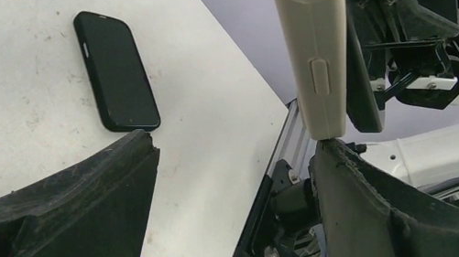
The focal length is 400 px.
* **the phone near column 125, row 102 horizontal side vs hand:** Left.
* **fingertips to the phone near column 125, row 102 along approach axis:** 18 cm.
